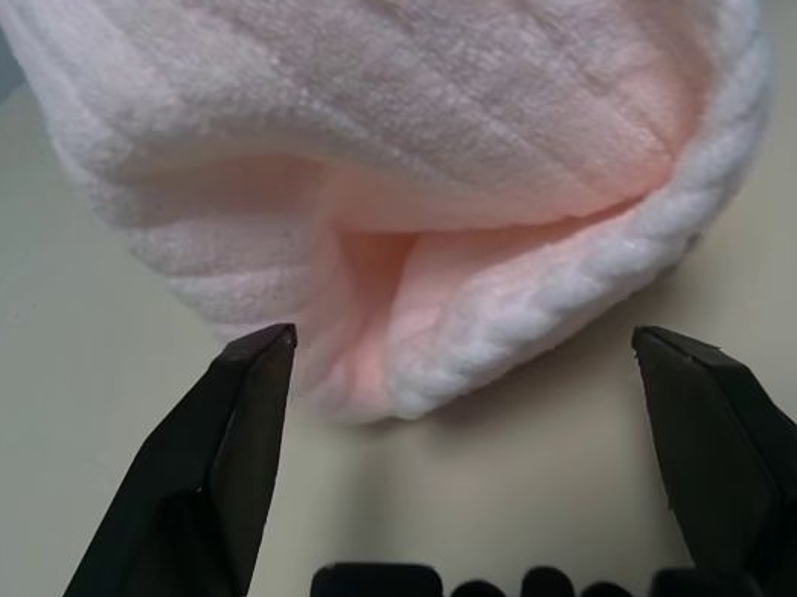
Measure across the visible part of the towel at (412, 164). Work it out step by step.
Physical size: about 12.0 cm
Opposite edges: (63, 164), (747, 164)
Apparent size = 747 - 63 = 684 px
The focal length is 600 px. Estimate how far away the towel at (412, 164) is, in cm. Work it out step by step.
Distance = focal length * physical size / apparent size = 600 * 12.0 / 684 = 10.5 cm
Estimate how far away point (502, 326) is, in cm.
12.1
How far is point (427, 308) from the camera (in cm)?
14.4
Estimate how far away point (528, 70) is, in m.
0.098
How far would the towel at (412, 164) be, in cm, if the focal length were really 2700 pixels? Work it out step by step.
Distance = focal length * physical size / apparent size = 2700 * 12.0 / 684 = 47.4 cm
